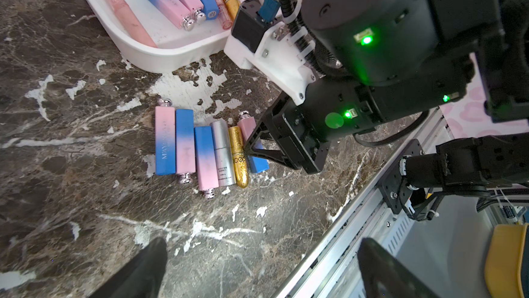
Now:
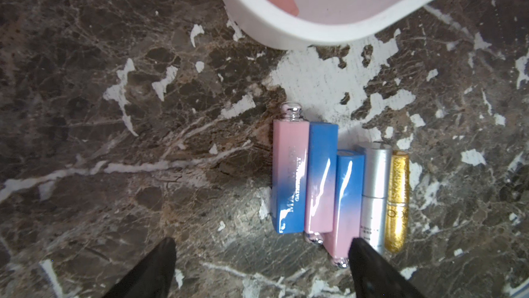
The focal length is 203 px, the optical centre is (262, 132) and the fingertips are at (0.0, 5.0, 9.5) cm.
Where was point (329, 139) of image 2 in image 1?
[188, 116]
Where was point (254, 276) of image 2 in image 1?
[144, 223]
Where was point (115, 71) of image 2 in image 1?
[37, 81]
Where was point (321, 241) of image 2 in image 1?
[196, 189]
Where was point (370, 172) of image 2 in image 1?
[216, 134]
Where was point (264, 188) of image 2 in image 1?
[150, 155]
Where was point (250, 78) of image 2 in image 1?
[137, 89]
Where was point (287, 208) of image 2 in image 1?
[162, 156]
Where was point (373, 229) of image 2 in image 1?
[224, 167]
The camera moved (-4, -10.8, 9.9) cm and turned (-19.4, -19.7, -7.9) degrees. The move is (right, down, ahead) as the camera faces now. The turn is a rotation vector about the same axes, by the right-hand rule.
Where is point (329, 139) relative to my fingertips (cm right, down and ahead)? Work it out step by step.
In image 1: (188, 116)
Lens distortion: small
Corrected for the turn = (188, 116) rotated by (19.4, 19.7, 7.9) degrees = (266, 39)
Parallax in y = 39 - 139 = -100 px
Pixels from centre = 39 - 132 = -93 px
Depth = (focal length · move down - pixels from centre · move ahead) / parallax = (203 · (-10.8) - (-93) · 9.9) / (-100) = (-2192.4 - (-920.7)) / (-100) = -1271.7 / (-100) = 12.7 cm
Right of the camera = (x - centre x) · depth / focal length = (329 - 262) · 12.7 / 203 = 4.2 cm
Down from the camera = (y - centre y) · depth / focal length = (139 - 132) · 12.7 / 203 = 0.4 cm
Offset = (right, down, depth) - fingertips = (4.2, 0.4, 12.7) - (0.0, 5.0, 9.5) = (4.2, -4.6, 3.2) cm
Would the fingertips close on that exact spot? no
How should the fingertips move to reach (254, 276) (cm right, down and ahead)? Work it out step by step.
In image 1: (144, 223)
Lens distortion: small
Corrected for the turn = (144, 223) rotated by (19.4, 19.7, 7.9) degrees = (225, 133)
Parallax in y = 133 - 276 = -143 px
Pixels from centre = 133 - 132 = 1 px
Depth = (focal length · move down - pixels from centre · move ahead) / parallax = (203 · (-10.8) - 1 · 9.9) / (-143) = (-2192.4 - 9.9) / (-143) = -2202.3 / (-143) = 15.4 cm
Right of the camera ≈ -0.6 cm
Down from the camera ≈ 10.2 cm
Offset = (right, down, depth) - fingertips = (-0.6, 10.2, 15.4) - (0.0, 5.0, 9.5) = (-0.6, 5.2, 5.9) cm
Would the fingertips close on that exact spot? no
